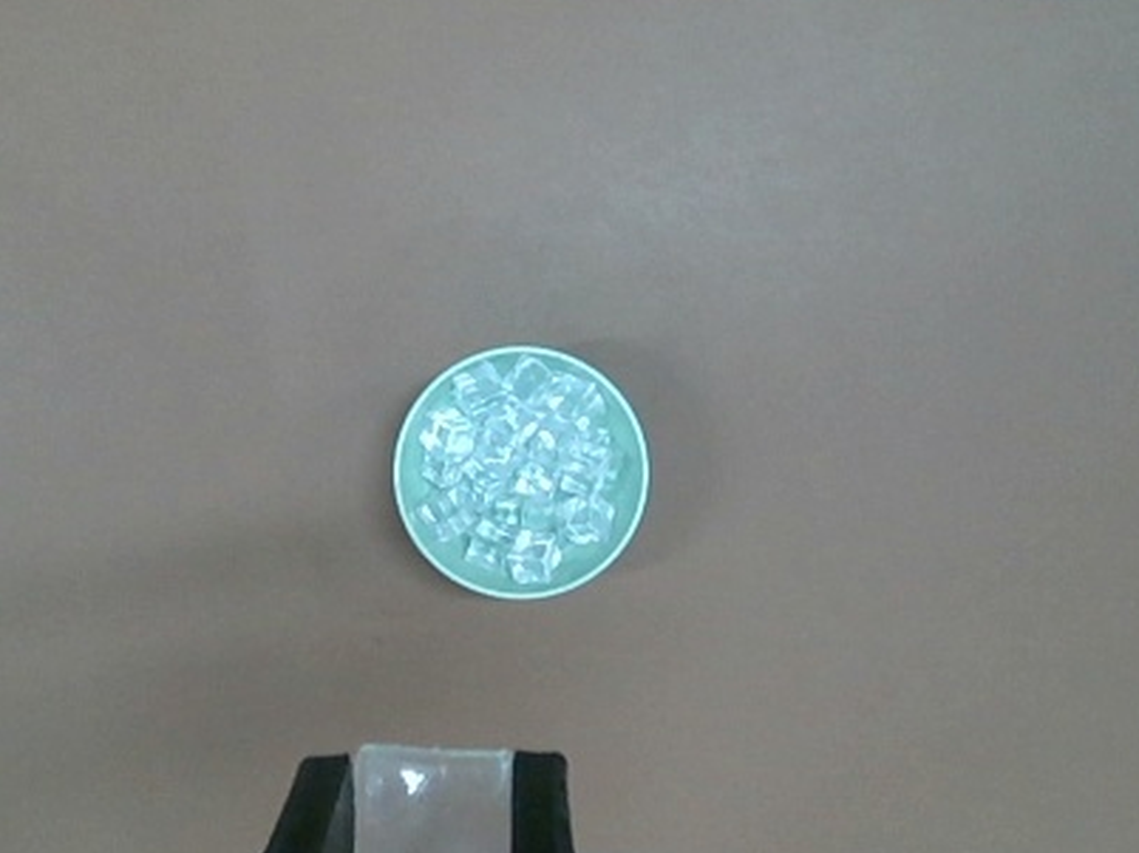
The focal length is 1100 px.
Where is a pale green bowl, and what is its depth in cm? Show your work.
Pixel: (417, 474)
Edges: (395, 473), (650, 473)
Size in the image = 650 - 395 = 255 px
Real size ≈ 13.6 cm
Distance from the camera = focal length * real size / size in the image = 1100 * 13.6 / 255 = 58.7 cm
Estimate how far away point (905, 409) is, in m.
0.62
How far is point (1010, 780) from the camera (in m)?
0.64
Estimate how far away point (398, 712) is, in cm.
64.1
